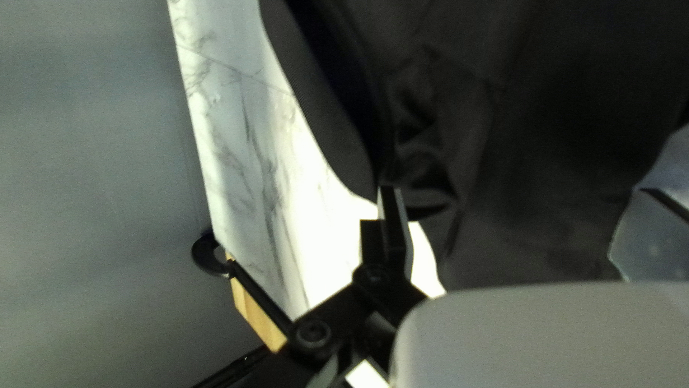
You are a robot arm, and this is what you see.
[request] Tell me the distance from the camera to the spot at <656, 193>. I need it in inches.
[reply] Maybe 5.2 inches.
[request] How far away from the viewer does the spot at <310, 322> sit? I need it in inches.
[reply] 3.7 inches, roughly.
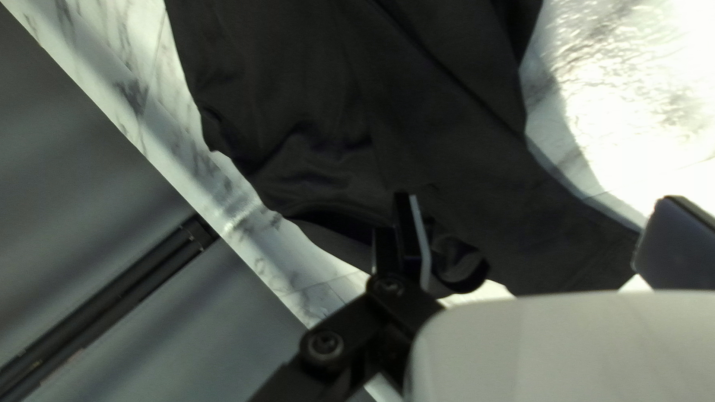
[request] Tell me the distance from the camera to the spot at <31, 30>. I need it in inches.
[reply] Maybe 21.3 inches.
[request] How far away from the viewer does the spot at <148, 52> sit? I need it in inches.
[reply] 16.2 inches, roughly.
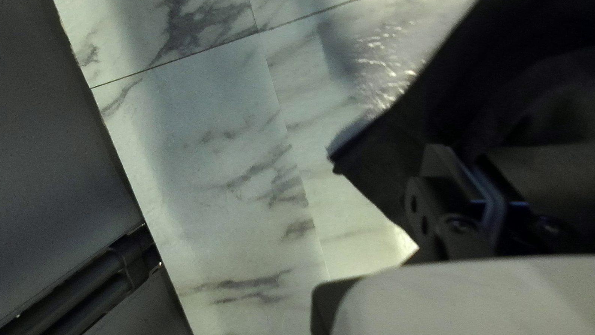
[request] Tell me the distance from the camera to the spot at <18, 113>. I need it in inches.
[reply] Maybe 11.6 inches.
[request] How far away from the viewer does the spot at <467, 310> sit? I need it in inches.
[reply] 2.7 inches, roughly.
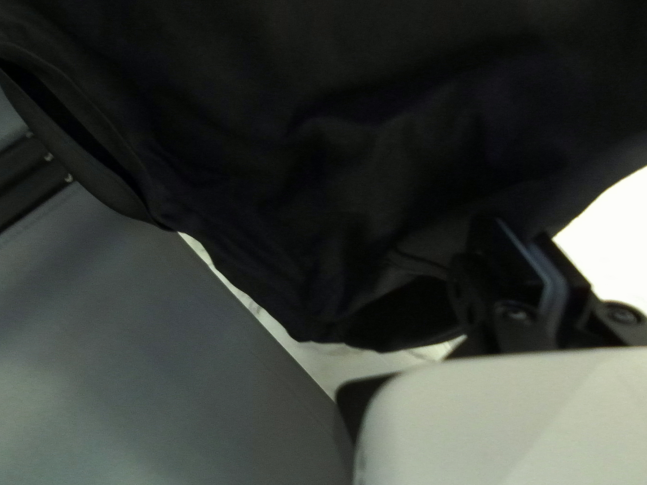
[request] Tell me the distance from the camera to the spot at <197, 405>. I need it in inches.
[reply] Maybe 17.0 inches.
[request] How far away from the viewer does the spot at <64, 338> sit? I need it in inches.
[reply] 14.8 inches, roughly.
